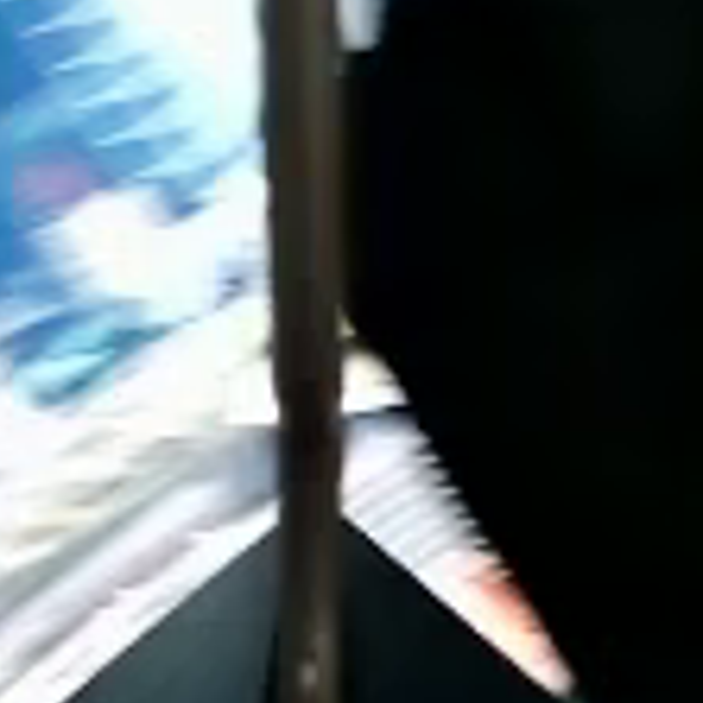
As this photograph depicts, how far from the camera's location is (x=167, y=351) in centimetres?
46.5

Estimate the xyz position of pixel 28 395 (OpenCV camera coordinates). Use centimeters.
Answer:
(-9.9, 1.4, 46.1)

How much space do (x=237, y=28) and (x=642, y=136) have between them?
0.442ft

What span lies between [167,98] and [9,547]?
147 mm

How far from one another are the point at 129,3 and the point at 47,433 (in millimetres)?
137

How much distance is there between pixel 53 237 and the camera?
0.466m

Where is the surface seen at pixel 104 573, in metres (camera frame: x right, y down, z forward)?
(-0.075, 0.067, 0.458)

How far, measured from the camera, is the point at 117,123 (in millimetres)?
469

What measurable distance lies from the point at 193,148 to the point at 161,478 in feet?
0.336

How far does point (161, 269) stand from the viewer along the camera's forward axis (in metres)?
0.467

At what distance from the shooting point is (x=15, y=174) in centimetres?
46.6

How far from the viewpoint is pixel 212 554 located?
45.9 centimetres

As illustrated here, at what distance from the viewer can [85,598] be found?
457 mm

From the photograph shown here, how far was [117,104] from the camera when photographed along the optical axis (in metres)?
0.470

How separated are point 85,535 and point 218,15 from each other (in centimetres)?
16.6

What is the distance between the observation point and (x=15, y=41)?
0.467m

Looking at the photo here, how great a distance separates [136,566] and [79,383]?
0.059m

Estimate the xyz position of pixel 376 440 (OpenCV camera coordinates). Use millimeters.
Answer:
(8, 27, 462)
